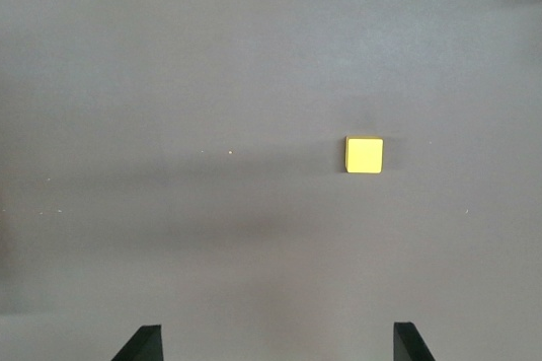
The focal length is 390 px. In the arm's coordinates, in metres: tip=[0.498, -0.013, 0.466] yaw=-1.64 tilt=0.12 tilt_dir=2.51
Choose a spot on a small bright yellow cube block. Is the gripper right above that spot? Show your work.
Small bright yellow cube block: pixel (364, 151)
Spot straight below the gripper: (313, 161)
Error right in the picture ≈ 0.074 m
Error up in the picture ≈ 0.021 m
Picture right, in the arm's axes = (cos(yaw), sin(yaw)) = (cos(-1.64), sin(-1.64)) = (-0.069, -0.998)
Picture up, in the arm's axes = (-sin(yaw), cos(yaw)) = (0.998, -0.069)
Move = error right × picture right + error up × picture up = 0.074 × (-0.069, -0.998) + 0.021 × (0.998, -0.069) = (0.016, -0.075) m
Target = tip + move = (0.498, -0.013) + (0.016, -0.075) = (0.514, -0.088) m
Length of the move = √(0.016² + (-0.075)²) = 0.077 m
Lined up (within 0.02 m)? 0.077 ≥ 0.02, so no
